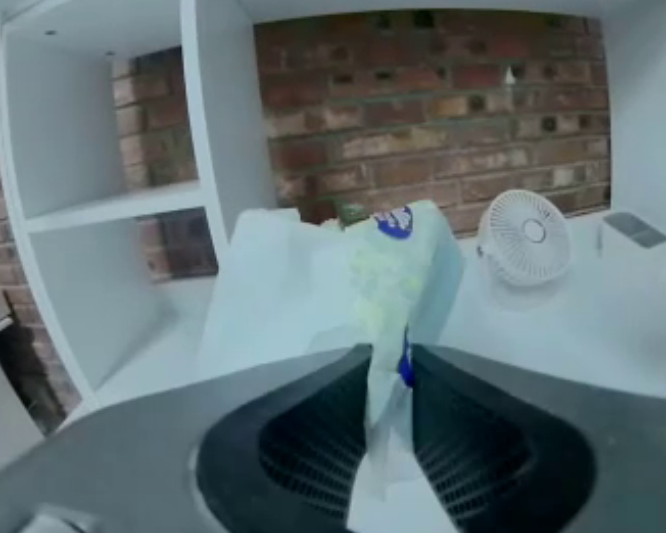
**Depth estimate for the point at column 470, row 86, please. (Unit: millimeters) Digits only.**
489

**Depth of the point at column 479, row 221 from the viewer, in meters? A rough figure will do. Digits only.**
0.60

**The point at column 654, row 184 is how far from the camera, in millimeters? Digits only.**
376

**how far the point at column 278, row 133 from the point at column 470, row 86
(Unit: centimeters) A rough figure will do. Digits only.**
39

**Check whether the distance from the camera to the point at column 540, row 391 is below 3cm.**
No

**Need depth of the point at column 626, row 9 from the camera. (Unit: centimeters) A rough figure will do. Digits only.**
28

